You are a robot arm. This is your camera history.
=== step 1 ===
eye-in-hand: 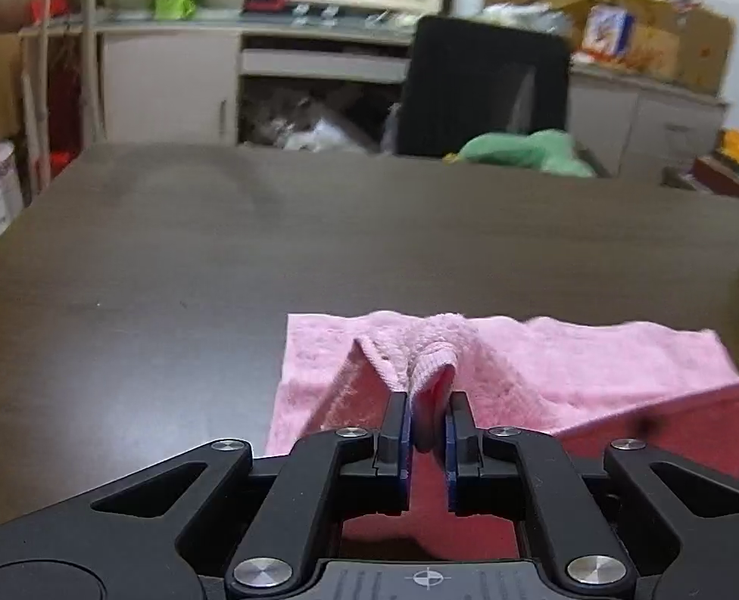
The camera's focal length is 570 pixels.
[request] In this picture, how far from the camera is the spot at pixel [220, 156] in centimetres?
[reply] Measured from the camera, the spot at pixel [220, 156] is 64 centimetres away.
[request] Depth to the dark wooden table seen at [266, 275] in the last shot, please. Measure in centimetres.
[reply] The depth of the dark wooden table seen at [266, 275] in the last shot is 42 centimetres.
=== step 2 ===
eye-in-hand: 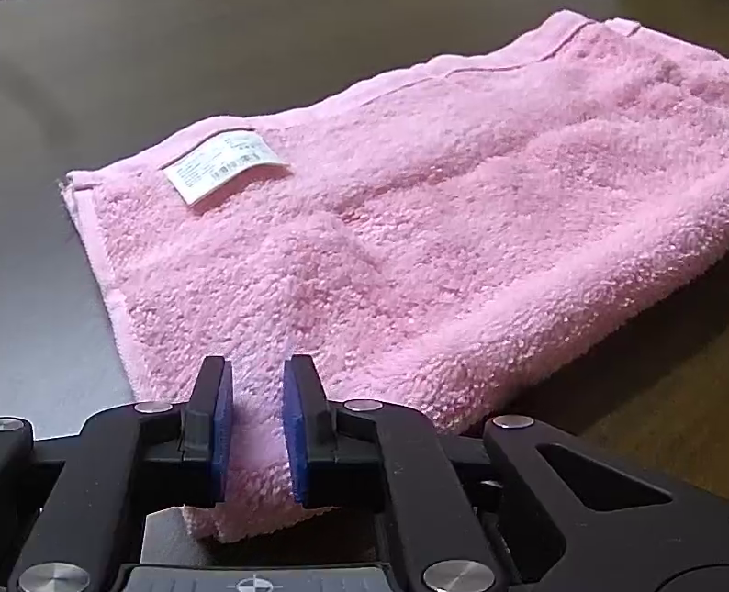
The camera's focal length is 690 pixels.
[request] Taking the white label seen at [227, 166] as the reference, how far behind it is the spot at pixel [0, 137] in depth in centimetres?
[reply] With the white label seen at [227, 166] set to zero depth, the spot at pixel [0, 137] sits at 6 centimetres.
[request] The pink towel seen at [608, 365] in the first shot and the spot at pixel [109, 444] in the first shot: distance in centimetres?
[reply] Measured point to point, the pink towel seen at [608, 365] in the first shot and the spot at pixel [109, 444] in the first shot are 31 centimetres apart.
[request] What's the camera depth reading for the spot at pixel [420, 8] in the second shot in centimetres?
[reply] The spot at pixel [420, 8] in the second shot sits 42 centimetres from the camera.
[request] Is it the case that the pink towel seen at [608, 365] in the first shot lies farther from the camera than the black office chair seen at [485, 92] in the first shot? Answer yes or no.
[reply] No
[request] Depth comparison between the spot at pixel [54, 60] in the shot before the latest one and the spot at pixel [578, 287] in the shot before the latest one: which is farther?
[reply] Of the two, the spot at pixel [54, 60] in the shot before the latest one and the spot at pixel [578, 287] in the shot before the latest one, the farther is the spot at pixel [54, 60] in the shot before the latest one.
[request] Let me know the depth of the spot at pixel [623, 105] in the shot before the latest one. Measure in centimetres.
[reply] Relative to the camera, the spot at pixel [623, 105] in the shot before the latest one sits at a depth of 168 centimetres.
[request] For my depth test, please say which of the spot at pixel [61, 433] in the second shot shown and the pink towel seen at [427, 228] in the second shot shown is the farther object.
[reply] Between the spot at pixel [61, 433] in the second shot shown and the pink towel seen at [427, 228] in the second shot shown, the more distant from the lens is the pink towel seen at [427, 228] in the second shot shown.
